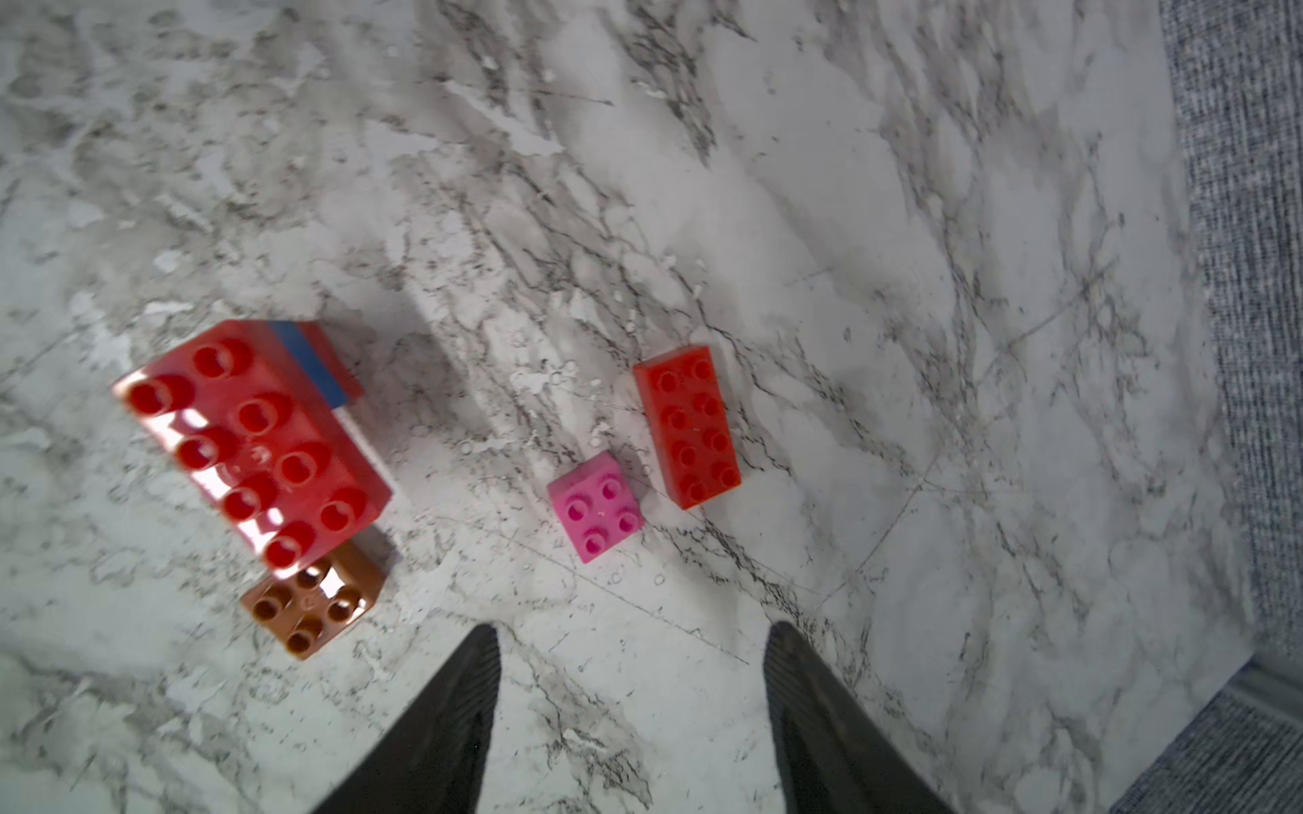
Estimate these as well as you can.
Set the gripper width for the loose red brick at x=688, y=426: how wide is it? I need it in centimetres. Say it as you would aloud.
Four centimetres
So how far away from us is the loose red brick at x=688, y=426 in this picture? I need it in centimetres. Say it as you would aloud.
Twenty centimetres
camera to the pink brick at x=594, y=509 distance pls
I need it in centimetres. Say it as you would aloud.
Twenty centimetres
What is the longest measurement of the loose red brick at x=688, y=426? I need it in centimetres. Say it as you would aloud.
Seven centimetres
